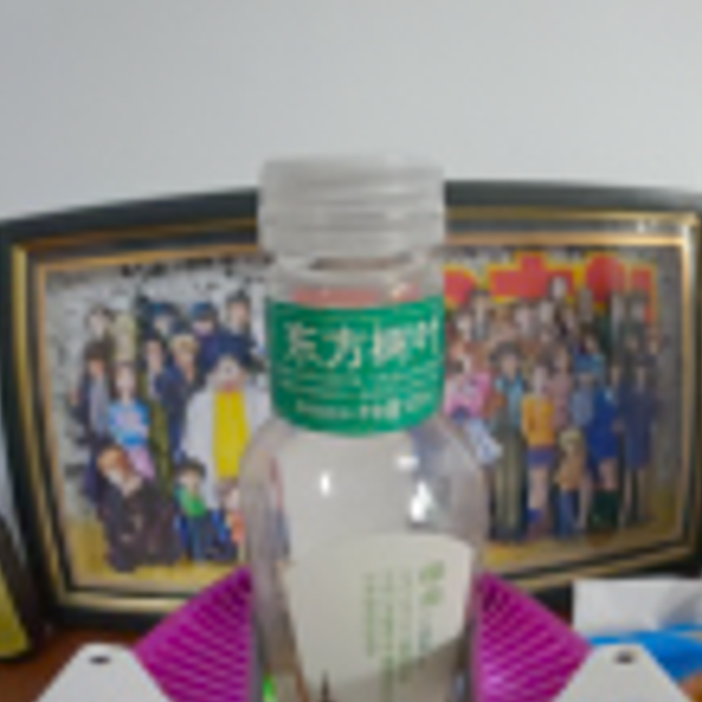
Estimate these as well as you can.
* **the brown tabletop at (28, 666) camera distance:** 34.3 centimeters.
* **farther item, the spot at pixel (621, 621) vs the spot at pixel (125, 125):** The spot at pixel (125, 125).
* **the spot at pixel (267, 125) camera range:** 43.2 centimeters.
